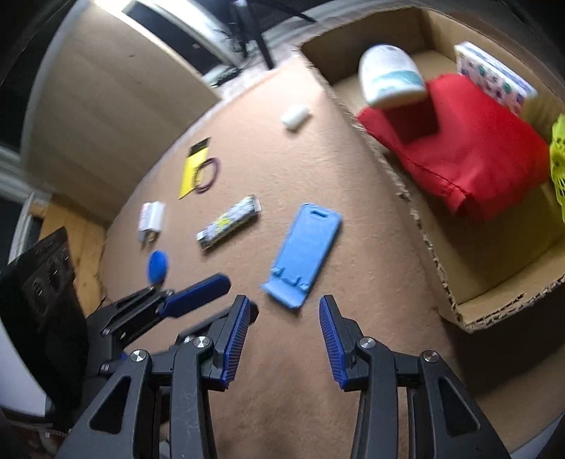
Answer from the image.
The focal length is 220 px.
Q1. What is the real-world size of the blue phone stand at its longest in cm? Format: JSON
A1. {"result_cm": 8}

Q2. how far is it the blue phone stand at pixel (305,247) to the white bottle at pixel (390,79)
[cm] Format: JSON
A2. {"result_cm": 13}

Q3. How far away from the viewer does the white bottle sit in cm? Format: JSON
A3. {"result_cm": 9}

